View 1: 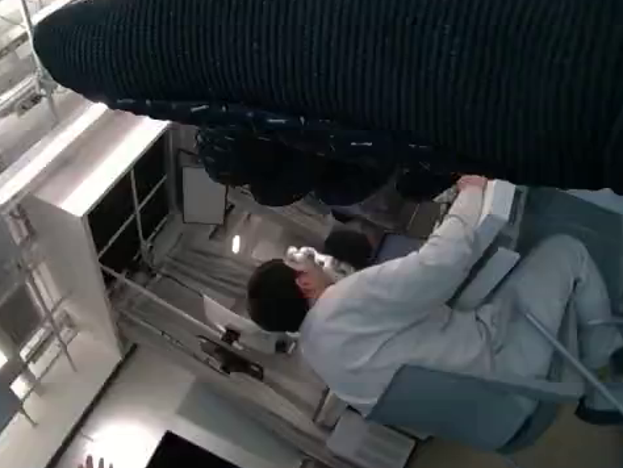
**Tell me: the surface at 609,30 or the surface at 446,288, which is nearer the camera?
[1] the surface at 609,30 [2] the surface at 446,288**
[1] the surface at 609,30

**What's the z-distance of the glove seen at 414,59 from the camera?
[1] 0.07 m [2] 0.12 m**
[1] 0.07 m

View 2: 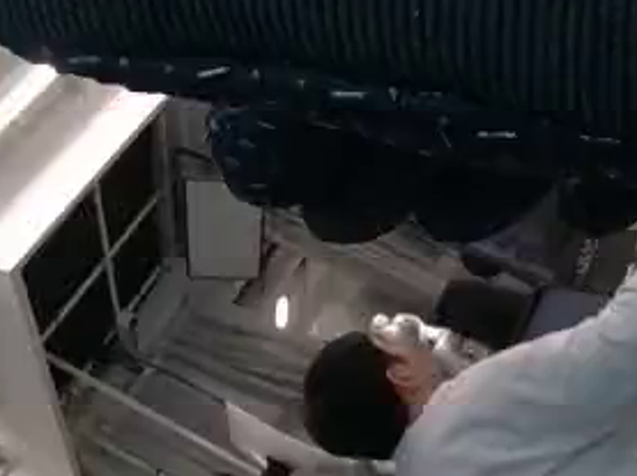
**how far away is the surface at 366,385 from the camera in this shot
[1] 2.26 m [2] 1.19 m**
[2] 1.19 m

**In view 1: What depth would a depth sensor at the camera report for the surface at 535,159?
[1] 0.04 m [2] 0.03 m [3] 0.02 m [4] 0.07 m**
[4] 0.07 m

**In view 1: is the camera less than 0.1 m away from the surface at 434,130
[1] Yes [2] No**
[1] Yes

